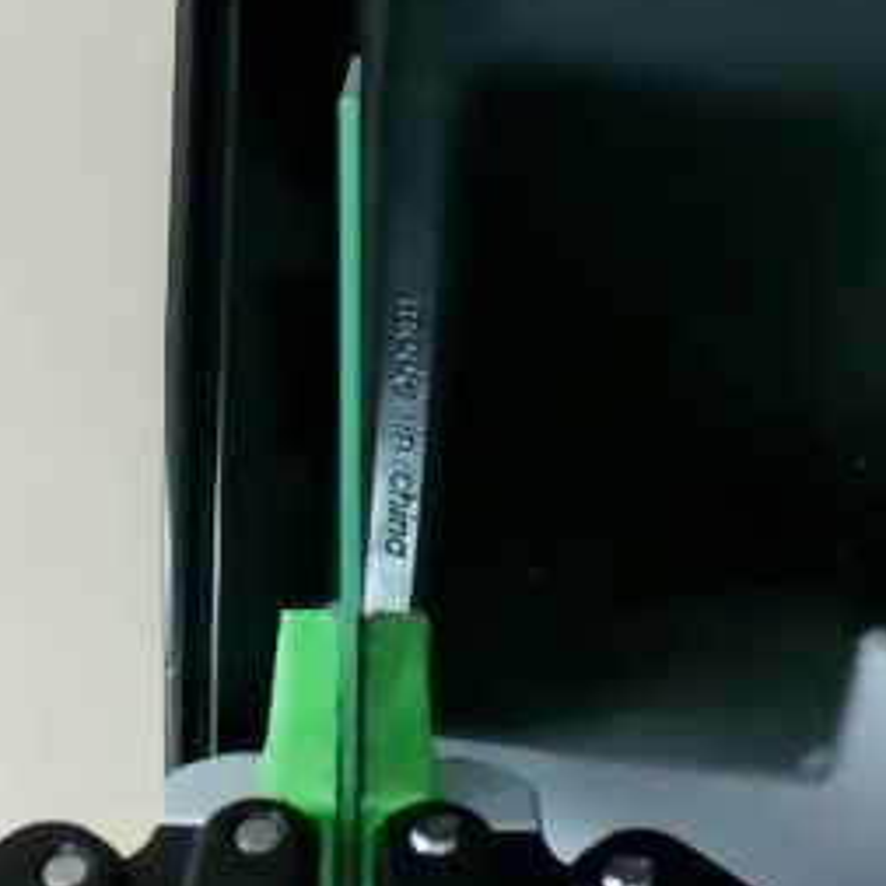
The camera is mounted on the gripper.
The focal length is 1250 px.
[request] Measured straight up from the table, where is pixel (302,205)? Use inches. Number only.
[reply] 0.6
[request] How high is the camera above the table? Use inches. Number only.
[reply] 5.8
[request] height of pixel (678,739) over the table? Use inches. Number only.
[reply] 0.0
